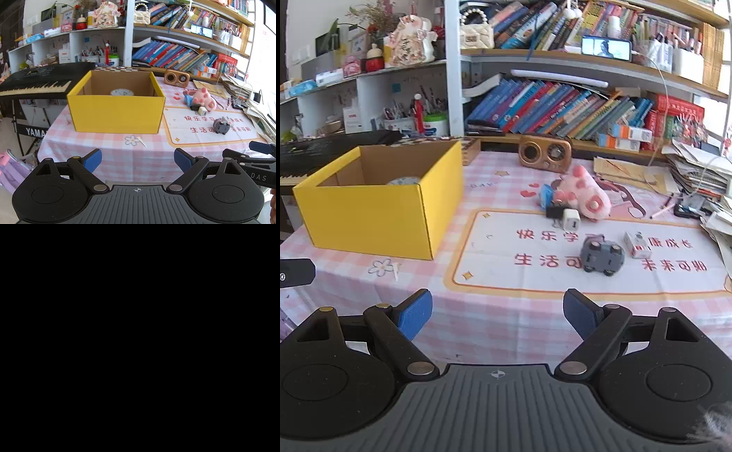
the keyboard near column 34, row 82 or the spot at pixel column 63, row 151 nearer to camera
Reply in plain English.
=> The spot at pixel column 63, row 151 is closer.
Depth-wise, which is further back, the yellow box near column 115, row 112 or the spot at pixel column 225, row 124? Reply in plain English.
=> The spot at pixel column 225, row 124 is the more distant one.
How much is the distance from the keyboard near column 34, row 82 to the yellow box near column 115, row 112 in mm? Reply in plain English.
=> I get 693 millimeters.
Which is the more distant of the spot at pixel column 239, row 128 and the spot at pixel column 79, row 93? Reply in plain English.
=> The spot at pixel column 239, row 128 is the farther one.
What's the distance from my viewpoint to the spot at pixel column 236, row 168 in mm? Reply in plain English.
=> It's 67 millimeters away.
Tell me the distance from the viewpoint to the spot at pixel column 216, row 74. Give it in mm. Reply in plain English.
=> I'd estimate 816 millimeters.
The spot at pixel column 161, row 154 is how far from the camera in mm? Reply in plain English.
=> That's 318 millimeters.
